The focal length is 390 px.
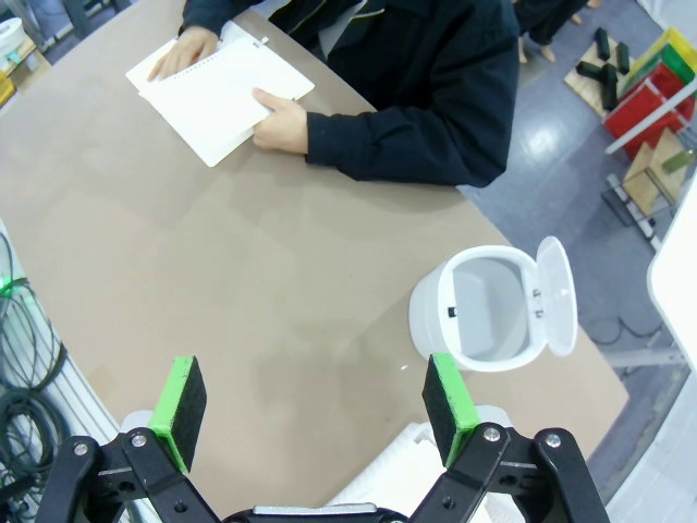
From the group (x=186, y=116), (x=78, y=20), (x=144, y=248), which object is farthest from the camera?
(x=78, y=20)

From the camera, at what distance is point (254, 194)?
0.539 m

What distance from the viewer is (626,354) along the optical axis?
88.3 cm

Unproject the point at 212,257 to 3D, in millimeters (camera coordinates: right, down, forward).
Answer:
(-184, -17, 518)

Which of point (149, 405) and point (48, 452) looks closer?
point (149, 405)

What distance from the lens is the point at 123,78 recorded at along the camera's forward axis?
1.851ft

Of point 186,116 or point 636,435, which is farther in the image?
point 636,435

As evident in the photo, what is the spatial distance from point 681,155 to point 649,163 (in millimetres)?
165

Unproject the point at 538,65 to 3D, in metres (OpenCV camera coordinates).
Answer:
(0.993, -1.067, 1.715)

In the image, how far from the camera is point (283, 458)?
473 millimetres

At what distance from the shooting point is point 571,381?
521 mm

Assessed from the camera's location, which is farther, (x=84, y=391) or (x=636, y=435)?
(x=636, y=435)

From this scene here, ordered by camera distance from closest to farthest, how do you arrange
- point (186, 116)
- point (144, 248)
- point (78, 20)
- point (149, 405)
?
1. point (149, 405)
2. point (144, 248)
3. point (186, 116)
4. point (78, 20)

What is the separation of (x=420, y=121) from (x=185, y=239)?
0.360 meters

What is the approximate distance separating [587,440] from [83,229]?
84.7cm

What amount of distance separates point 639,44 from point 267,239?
3.010 meters

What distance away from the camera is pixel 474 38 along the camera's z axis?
436 mm

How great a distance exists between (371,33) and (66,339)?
64.9cm

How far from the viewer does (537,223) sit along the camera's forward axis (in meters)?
1.514

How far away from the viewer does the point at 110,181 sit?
528mm

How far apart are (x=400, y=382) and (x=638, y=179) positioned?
5.475ft

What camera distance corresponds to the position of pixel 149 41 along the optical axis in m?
0.583

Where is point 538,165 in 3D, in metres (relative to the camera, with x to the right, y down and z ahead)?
(0.838, -0.463, 1.573)
